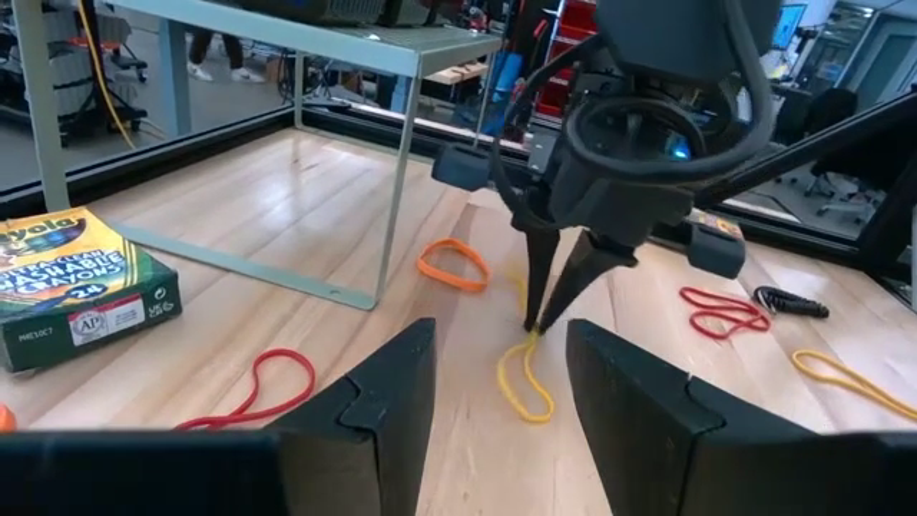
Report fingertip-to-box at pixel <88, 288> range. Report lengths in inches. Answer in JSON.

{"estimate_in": 8.5}

